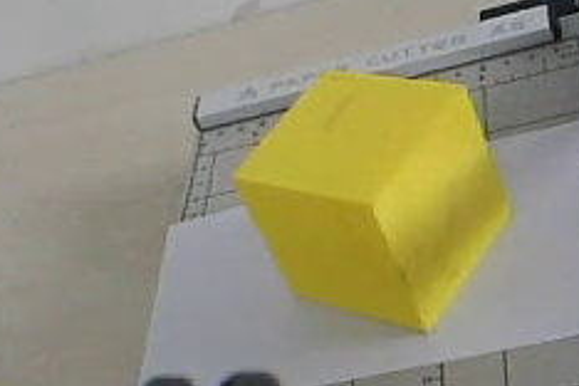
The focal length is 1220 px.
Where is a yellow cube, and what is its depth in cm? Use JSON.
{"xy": [377, 201], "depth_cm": 37.6}
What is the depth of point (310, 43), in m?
0.657
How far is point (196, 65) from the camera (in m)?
0.690
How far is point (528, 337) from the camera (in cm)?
38.9
